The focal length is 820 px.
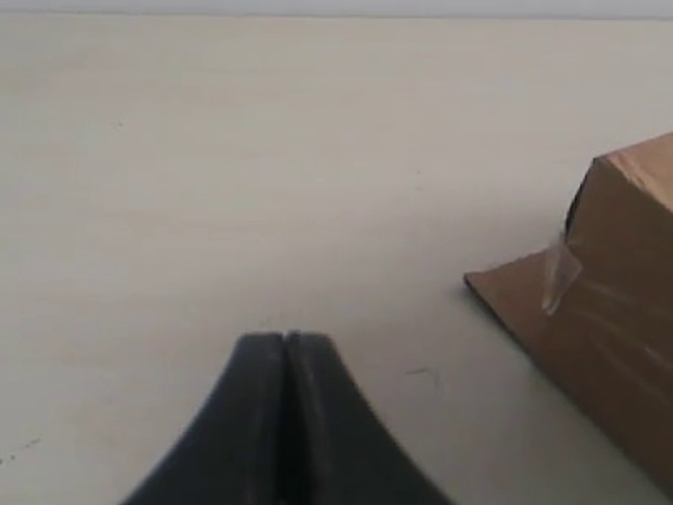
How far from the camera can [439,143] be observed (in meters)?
0.510

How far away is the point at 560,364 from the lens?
35.2 cm

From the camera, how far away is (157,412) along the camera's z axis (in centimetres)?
33.9

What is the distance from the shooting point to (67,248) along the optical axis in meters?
0.415

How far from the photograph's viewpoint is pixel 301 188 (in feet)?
1.527

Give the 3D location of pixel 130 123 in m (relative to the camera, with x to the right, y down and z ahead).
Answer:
(-0.132, -0.082, 0.512)

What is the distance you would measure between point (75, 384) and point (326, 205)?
170mm

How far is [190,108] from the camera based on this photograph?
0.530m

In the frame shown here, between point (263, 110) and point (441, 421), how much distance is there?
0.865ft

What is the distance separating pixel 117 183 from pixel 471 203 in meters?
0.201

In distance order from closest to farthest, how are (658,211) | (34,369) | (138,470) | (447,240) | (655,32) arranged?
(658,211), (138,470), (34,369), (447,240), (655,32)

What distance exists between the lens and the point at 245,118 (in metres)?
0.523

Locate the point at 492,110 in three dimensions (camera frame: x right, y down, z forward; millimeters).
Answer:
(103, -94, 544)

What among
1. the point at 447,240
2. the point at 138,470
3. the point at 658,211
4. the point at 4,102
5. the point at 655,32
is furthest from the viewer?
the point at 655,32

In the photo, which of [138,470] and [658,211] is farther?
[138,470]

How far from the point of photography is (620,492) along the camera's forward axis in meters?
0.323

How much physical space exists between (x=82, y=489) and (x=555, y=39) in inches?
19.29

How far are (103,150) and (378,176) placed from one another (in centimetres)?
16.7

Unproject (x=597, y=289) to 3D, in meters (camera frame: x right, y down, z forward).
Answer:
(0.098, 0.013, 0.320)

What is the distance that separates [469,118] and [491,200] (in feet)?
0.298

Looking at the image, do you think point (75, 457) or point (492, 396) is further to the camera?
point (492, 396)

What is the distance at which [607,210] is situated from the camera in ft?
0.997
